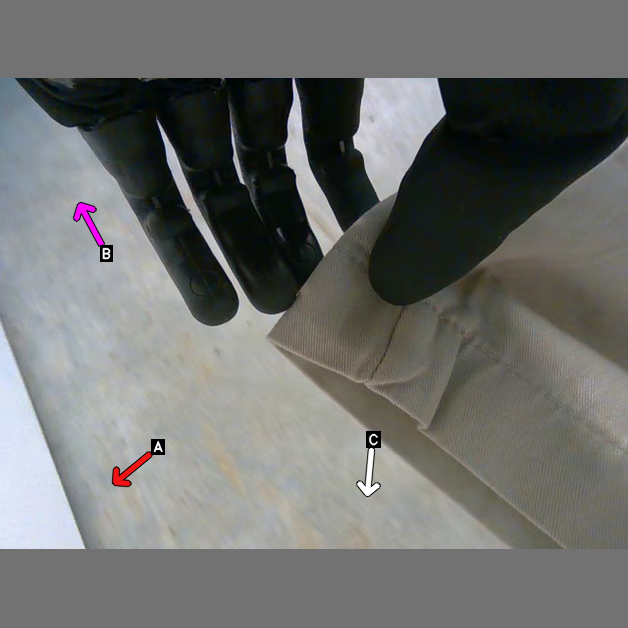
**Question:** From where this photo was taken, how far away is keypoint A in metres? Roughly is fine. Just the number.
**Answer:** 0.56

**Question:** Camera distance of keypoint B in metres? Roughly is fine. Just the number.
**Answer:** 0.74

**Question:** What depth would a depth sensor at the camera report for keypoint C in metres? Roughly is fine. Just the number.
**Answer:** 0.51

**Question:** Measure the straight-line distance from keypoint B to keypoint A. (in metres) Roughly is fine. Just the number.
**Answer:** 0.52

